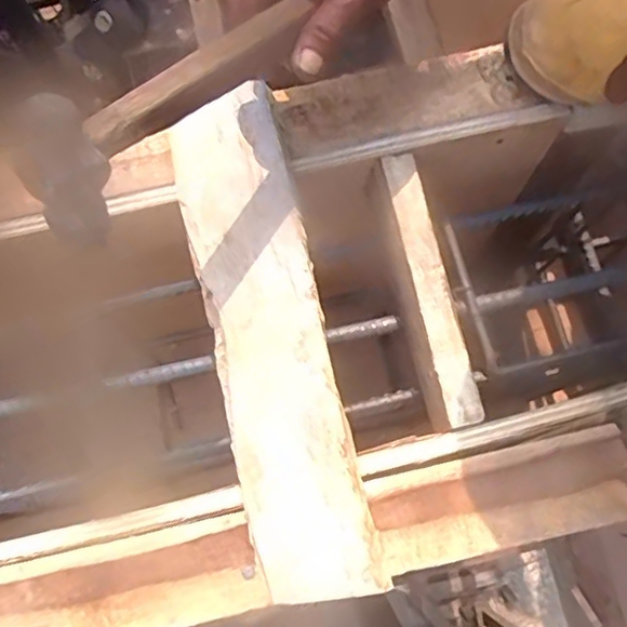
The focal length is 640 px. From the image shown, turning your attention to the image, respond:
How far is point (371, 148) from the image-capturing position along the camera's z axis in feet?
1.529

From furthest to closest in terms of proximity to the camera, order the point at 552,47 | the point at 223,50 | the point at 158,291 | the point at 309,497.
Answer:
the point at 158,291 > the point at 552,47 > the point at 309,497 > the point at 223,50

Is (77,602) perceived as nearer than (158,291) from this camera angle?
Yes

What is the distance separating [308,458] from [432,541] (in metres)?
0.092

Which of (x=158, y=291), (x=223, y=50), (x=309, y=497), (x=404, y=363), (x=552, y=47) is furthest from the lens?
(x=404, y=363)

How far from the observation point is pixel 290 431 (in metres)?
0.399

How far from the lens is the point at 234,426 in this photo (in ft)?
1.318

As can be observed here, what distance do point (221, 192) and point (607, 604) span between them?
642mm

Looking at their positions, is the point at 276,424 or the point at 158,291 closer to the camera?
the point at 276,424

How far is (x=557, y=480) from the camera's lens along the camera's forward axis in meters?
0.403

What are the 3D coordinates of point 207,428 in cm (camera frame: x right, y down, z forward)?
(-13.3, 14.4, 80.0)

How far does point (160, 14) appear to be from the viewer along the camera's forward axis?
210.1cm

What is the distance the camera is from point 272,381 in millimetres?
407

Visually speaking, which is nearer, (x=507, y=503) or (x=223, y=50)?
(x=223, y=50)

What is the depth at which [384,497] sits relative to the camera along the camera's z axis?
1.324 ft

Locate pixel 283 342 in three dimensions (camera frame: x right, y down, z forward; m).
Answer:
(-0.019, 0.018, 0.411)

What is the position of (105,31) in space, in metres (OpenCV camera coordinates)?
(-0.653, -0.884, 2.015)

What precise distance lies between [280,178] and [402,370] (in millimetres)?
397

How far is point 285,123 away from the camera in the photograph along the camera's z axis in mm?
468

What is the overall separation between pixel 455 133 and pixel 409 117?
0.118ft

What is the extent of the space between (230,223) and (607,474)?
291 mm

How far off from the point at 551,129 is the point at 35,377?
494mm

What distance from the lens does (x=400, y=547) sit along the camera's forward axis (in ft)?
1.295
